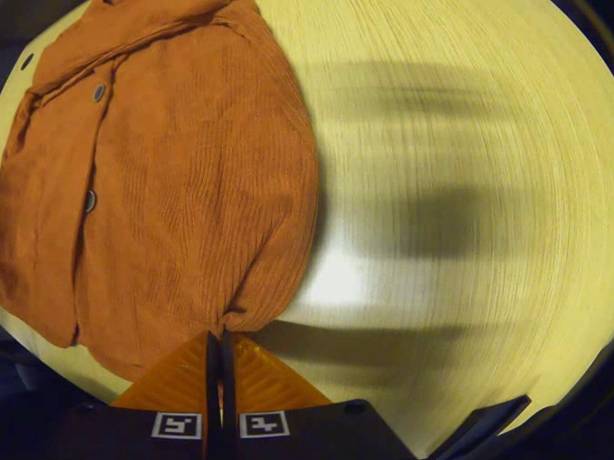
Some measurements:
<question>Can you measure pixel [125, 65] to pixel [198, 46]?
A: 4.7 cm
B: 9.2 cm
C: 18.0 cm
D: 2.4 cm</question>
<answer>B</answer>
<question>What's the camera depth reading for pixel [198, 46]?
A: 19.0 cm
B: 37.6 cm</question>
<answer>A</answer>
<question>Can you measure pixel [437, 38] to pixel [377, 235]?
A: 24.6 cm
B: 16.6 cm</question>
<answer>B</answer>
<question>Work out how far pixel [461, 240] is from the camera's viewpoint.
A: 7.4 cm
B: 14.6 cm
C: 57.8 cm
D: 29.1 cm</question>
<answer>B</answer>
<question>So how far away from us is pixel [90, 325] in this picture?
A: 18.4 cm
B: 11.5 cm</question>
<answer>A</answer>
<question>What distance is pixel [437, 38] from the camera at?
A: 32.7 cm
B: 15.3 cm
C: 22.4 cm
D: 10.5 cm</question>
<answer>B</answer>
